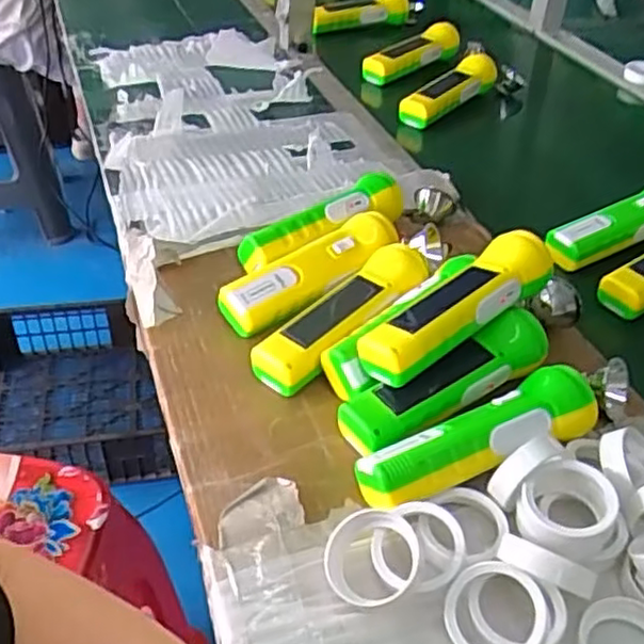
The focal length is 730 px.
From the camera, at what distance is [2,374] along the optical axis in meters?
1.45

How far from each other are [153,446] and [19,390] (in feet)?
1.23

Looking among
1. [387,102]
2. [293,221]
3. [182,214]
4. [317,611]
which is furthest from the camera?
[387,102]

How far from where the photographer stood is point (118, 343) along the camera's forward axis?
4.972 feet

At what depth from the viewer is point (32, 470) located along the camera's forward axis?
740mm

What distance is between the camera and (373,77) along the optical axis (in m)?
0.84

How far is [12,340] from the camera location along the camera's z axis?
1.48 m

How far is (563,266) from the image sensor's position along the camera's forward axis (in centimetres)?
58.9

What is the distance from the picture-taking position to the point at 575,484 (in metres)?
0.41

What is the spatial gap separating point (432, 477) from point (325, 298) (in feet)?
0.56

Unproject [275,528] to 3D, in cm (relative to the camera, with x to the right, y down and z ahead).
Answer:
(-2.7, 12.2, 43.1)

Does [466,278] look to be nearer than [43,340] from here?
Yes

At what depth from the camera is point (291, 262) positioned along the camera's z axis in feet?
1.86

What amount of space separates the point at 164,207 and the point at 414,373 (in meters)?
0.32

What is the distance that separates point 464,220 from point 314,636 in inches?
15.36

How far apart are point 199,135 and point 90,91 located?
0.517 ft

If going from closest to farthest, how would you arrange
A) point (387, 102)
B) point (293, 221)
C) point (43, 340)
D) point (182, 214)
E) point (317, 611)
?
1. point (317, 611)
2. point (293, 221)
3. point (182, 214)
4. point (387, 102)
5. point (43, 340)

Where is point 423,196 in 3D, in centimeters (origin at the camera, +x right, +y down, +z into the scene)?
(8.9, -10.9, 63.6)

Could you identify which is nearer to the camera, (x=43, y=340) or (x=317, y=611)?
(x=317, y=611)

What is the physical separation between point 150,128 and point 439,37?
0.34 meters

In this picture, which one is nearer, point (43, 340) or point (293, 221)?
point (293, 221)

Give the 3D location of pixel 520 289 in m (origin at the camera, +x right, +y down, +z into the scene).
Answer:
(0.134, -0.022, 0.489)

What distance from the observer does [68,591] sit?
0.31 metres
